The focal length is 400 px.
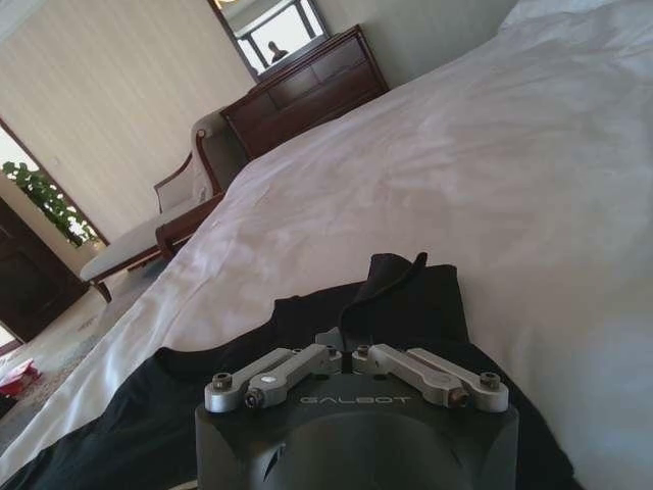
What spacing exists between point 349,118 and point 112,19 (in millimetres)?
2949

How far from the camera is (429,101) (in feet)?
2.770

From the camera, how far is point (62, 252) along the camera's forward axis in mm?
4549

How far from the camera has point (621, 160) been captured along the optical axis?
36.3 cm

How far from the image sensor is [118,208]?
3932 mm

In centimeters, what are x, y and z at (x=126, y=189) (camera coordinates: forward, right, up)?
(381.6, -187.4, 57.2)

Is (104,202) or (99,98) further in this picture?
(104,202)

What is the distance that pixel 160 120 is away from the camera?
3.461 meters

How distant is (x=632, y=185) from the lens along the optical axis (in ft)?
1.085

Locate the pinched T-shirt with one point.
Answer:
(408, 296)

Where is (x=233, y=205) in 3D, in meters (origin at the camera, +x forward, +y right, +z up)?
(1.089, -0.241, 0.118)

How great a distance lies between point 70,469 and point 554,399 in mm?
427

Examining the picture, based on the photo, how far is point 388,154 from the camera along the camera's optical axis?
70.0 cm

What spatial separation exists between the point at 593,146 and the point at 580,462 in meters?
0.333

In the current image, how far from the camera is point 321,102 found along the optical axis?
278.6 centimetres

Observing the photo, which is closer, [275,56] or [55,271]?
[275,56]

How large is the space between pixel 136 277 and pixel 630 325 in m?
4.123

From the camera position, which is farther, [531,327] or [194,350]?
[194,350]
